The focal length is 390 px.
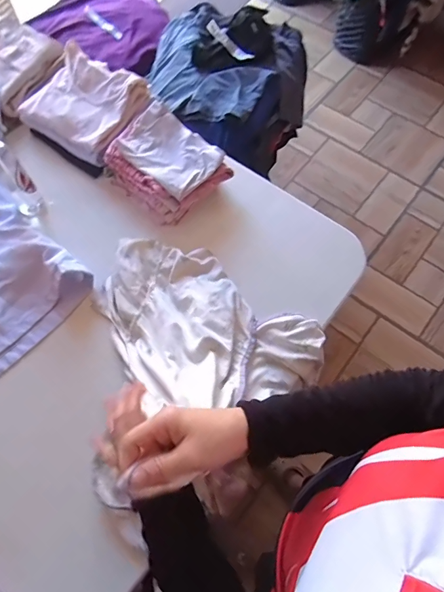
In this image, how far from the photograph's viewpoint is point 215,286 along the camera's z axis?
632 millimetres

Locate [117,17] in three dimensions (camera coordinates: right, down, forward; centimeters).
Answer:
(-33.8, -89.9, 126.9)

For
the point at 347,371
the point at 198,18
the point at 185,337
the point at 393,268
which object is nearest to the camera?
the point at 185,337

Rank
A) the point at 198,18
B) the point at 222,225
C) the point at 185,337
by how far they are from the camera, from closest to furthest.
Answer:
the point at 185,337 < the point at 222,225 < the point at 198,18

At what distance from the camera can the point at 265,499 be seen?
1186 millimetres

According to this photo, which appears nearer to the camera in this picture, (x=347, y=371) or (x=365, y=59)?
(x=347, y=371)

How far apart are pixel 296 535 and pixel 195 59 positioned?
3.455 ft

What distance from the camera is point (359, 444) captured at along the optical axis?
36.0 centimetres

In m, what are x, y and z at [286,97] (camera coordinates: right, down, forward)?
(0.171, -0.524, 1.040)

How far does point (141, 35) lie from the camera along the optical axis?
4.174ft

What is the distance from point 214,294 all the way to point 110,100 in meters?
0.453

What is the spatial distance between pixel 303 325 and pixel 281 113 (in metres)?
0.688

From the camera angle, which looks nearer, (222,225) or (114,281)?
(114,281)

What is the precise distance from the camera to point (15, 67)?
2.635 feet

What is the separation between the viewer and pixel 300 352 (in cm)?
59.1

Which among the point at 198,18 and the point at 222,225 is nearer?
the point at 222,225

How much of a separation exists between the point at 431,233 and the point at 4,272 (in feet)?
5.034

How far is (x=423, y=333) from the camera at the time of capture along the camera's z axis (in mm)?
1388

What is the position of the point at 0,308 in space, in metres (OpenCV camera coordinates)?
(-0.369, 0.022, 0.641)

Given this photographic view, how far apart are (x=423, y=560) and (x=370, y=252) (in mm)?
1528

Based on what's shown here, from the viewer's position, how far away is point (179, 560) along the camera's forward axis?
1.215 ft

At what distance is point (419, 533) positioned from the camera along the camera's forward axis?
22.3cm

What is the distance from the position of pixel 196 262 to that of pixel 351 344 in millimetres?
927
